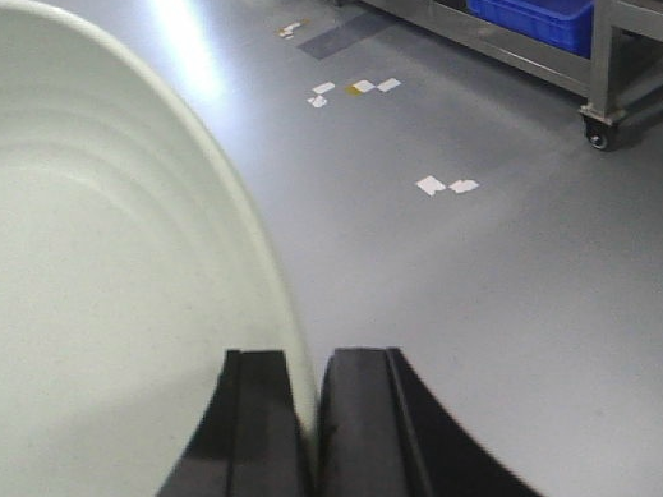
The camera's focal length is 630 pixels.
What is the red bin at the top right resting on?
The bin is blue, and it's on a metal rack.
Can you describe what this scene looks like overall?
The view looks down at a smooth, shiny grey floor with a few small pale and yellowish patches on it. A large, pale, round-edged object fills much of the left side, with dark gripper parts at the bottom. In the upper right is part of a metal frame on wheels.
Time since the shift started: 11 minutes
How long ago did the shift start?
11 minutes ago
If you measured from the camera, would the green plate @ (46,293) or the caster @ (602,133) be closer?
green plate
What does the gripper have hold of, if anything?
A pale, plate-like object with a curved edge.
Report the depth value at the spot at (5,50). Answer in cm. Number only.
15.6
